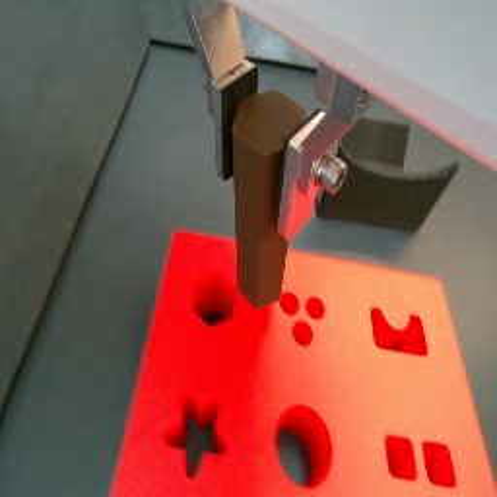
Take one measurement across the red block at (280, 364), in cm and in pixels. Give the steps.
Real size: about 23.1 cm
Opposite edges: (142, 364), (463, 364)
Size in pixels = 463 - 142 = 321 px
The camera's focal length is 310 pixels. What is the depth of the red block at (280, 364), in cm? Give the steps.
Depth = focal length * real size / size in pixels = 310 * 23.1 / 321 = 22.3 cm
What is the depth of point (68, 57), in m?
0.326
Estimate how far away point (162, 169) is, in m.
0.353
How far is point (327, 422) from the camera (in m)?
0.195
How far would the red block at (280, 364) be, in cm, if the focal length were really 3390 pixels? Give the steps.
Depth = focal length * real size / size in pixels = 3390 * 23.1 / 321 = 244.0 cm
